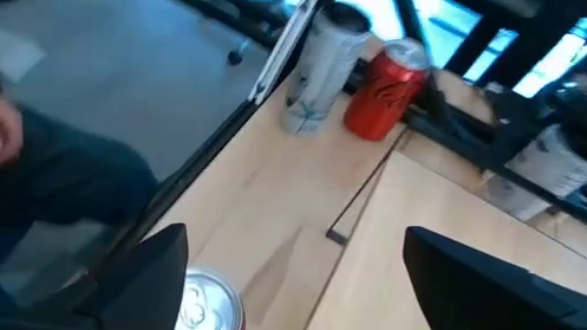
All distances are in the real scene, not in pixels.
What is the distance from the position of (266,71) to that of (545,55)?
2.142ft

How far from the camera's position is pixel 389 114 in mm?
479

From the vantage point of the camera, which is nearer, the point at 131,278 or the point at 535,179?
the point at 131,278

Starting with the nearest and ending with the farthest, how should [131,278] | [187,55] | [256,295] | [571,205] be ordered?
[131,278]
[256,295]
[571,205]
[187,55]

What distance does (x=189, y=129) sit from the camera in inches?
61.10

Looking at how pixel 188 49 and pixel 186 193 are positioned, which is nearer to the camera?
pixel 186 193

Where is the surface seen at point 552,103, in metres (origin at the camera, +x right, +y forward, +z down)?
(0.221, 0.341, -0.053)

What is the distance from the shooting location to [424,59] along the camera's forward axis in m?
0.456

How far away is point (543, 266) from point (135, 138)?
56.19 inches

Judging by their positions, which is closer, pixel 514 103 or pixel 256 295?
pixel 256 295

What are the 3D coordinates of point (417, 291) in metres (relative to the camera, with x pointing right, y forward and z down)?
(0.032, 0.101, 0.033)

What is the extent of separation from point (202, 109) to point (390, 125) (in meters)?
1.265

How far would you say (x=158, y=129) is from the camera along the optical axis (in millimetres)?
1508

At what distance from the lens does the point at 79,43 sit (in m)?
1.683

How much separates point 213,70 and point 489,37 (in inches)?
49.80

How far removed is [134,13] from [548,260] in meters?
2.090

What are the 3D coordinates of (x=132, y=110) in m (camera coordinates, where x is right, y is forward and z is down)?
(-0.660, 1.531, -0.223)

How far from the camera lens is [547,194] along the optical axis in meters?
0.396

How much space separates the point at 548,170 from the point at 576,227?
0.720 feet

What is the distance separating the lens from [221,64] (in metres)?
1.848

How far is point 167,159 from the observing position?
1.436 meters

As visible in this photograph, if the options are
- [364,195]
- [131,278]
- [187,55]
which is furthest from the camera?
[187,55]

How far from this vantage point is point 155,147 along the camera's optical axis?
145.1 cm
